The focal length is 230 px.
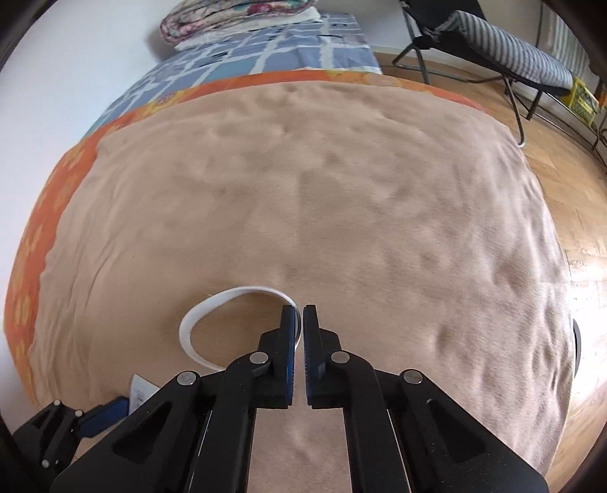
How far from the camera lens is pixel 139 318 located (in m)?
0.14

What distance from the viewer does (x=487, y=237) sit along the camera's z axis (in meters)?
0.14

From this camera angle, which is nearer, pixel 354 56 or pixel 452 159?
pixel 452 159

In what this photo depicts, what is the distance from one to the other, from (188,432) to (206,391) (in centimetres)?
1.9

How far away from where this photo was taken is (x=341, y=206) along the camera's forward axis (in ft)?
0.52

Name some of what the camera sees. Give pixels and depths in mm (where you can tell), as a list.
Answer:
- blue checked cover [247, 49]
- wooden floor [569, 170]
- packet [142, 388]: 118 mm
- striped folding chair [511, 49]

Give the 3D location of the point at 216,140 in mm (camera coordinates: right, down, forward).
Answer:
(-84, -114, 209)

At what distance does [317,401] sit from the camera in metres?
0.07

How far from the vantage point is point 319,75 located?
282 mm

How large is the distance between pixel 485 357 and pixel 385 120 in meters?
0.23

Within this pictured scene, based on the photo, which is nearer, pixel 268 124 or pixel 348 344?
pixel 348 344

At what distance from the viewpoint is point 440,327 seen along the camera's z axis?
0.392ft

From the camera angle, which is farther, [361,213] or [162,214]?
[162,214]

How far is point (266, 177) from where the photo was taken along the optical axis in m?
0.18

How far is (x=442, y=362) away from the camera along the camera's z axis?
111 millimetres

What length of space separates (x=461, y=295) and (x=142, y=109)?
0.60 m

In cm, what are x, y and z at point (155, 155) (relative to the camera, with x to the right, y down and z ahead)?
(-16.4, -11.1, 21.5)

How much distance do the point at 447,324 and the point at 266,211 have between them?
14.5cm
